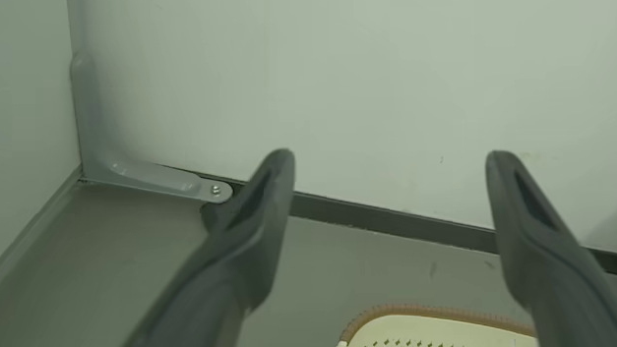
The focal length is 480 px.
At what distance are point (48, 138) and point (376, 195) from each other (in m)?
0.466

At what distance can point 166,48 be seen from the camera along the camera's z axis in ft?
2.253

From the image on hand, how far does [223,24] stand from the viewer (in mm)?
652

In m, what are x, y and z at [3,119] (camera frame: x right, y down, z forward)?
(-0.325, -0.059, 0.561)

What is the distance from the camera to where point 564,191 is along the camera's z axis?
72.2 cm

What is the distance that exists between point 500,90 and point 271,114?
0.338 meters

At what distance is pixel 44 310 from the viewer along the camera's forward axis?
2.144ft

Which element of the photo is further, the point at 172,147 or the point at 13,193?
the point at 172,147

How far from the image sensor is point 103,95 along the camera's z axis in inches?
29.49

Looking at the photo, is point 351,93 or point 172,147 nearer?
point 351,93

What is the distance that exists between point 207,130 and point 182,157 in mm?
73

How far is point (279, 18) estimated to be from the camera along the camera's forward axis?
634 mm

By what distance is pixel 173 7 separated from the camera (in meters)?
0.649

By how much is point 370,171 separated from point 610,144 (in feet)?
1.233

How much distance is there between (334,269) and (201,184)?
0.799ft

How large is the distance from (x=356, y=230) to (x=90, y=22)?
19.84 inches

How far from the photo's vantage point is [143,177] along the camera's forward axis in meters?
0.755

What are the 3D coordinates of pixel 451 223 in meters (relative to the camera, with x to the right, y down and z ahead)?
(0.246, 0.088, 0.797)

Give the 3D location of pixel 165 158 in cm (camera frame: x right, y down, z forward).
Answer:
(-22.2, -2.4, 80.4)

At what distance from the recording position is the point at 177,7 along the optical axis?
0.649 metres

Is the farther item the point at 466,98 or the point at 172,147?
the point at 172,147
